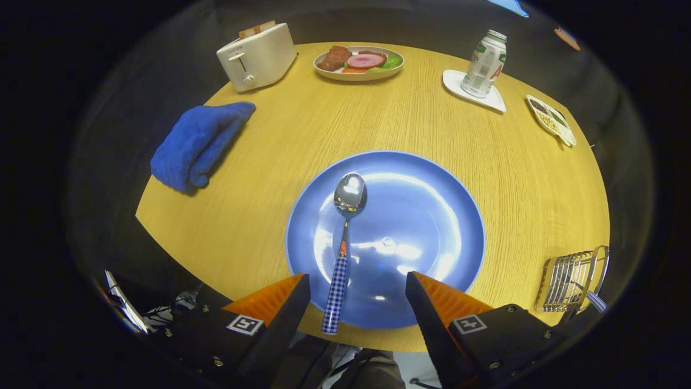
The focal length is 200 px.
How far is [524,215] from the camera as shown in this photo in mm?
193

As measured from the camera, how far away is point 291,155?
0.27 meters

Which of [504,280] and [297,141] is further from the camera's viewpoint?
[297,141]

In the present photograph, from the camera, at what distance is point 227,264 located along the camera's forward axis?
0.21 metres

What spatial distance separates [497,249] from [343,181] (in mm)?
213

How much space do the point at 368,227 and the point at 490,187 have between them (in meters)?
0.18

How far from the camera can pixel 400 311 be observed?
15.8 cm

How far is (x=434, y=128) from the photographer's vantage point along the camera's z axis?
264 mm

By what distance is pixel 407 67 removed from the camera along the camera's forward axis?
355 mm

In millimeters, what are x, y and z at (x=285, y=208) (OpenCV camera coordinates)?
(-74, 19, 235)

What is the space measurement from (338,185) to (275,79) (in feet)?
1.15

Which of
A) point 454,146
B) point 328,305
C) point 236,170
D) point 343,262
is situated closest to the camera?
point 328,305

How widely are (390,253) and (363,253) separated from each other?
28 mm

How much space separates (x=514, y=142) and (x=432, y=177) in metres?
0.21

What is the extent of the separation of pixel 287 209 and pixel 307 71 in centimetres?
38.4

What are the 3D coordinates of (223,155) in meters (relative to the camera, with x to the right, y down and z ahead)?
(-0.213, -0.078, 0.293)

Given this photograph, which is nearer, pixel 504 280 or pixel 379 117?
pixel 504 280

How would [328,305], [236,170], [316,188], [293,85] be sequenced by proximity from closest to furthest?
[328,305] → [316,188] → [236,170] → [293,85]

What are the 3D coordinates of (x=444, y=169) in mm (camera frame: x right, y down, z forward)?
(111, -34, 202)

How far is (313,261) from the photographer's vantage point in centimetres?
19.3

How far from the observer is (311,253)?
7.72 inches

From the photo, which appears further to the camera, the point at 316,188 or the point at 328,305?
the point at 316,188

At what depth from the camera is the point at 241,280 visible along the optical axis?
0.20m
